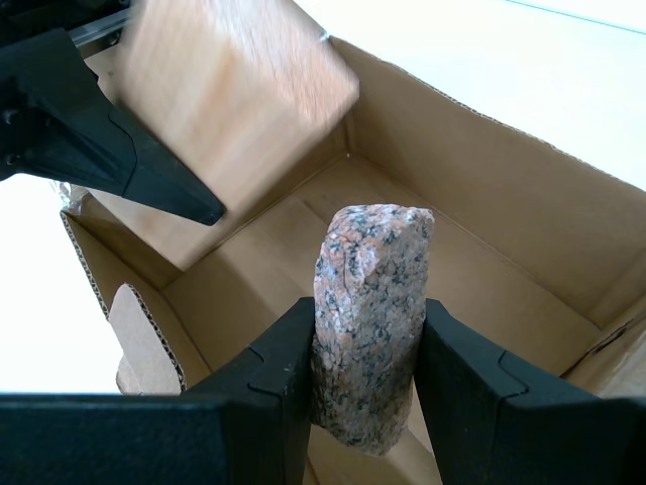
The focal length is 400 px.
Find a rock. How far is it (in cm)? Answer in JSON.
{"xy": [370, 277], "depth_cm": 7.7}
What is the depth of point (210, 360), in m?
0.262
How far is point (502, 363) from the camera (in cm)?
7.0
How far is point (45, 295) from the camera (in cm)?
32.3
